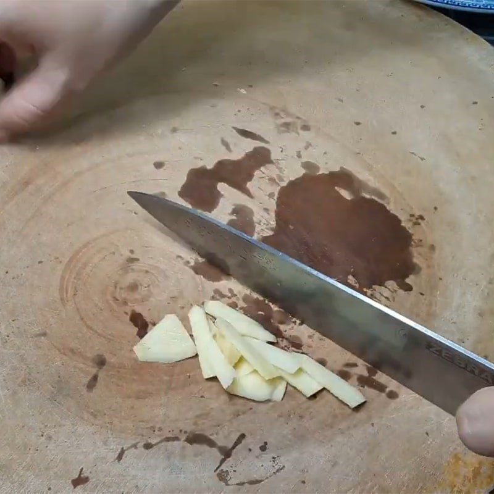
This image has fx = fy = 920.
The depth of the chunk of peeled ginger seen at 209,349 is 0.446 m.
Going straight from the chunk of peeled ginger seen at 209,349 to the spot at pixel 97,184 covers 0.121 m.
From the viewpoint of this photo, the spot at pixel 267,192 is 0.509 m away.
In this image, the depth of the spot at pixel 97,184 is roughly 0.505 m.
